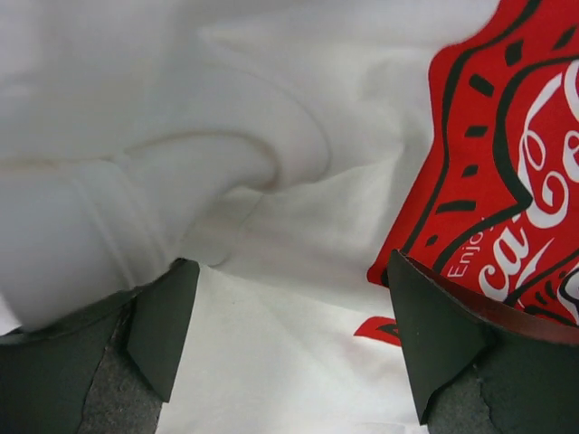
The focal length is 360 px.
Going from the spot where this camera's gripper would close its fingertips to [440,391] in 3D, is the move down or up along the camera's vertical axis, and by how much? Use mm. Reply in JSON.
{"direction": "down", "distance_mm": 29}

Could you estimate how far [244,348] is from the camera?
18.3cm

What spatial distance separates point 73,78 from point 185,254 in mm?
75

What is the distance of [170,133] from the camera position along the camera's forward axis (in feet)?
0.421

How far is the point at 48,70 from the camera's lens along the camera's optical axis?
10.9cm

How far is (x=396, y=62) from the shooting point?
0.146 metres

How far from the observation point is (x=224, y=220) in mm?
149

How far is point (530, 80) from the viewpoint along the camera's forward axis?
0.167 metres

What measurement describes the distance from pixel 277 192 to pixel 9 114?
0.095 meters

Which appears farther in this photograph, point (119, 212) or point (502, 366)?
point (119, 212)

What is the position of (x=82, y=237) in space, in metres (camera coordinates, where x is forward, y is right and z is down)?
(0.123, -0.074, 0.007)

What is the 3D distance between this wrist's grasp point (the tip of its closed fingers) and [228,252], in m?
0.028

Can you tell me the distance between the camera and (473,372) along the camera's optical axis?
0.078 meters

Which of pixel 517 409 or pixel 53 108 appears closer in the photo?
pixel 517 409

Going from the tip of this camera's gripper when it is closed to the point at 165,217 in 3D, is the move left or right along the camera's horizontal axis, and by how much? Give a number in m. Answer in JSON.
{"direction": "left", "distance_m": 0.048}

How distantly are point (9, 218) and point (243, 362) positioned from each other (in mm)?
125

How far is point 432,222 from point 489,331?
11.8cm

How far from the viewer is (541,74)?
167 mm

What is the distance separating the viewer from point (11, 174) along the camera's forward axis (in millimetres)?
114

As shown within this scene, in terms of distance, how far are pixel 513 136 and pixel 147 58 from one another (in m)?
0.172

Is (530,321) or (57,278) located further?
(57,278)

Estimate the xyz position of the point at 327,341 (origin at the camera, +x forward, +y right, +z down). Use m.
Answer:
(0.198, 0.019, 0.069)

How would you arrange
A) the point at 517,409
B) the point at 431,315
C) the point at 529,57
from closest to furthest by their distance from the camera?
the point at 517,409
the point at 431,315
the point at 529,57

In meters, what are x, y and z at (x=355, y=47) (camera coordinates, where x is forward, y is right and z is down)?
(0.138, 0.024, -0.067)

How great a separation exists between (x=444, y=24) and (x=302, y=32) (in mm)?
61

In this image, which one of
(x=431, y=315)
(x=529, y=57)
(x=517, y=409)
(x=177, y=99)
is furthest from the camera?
(x=529, y=57)

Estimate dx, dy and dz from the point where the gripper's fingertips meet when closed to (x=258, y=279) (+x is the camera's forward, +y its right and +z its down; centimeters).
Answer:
(1.7, -1.5, 1.0)
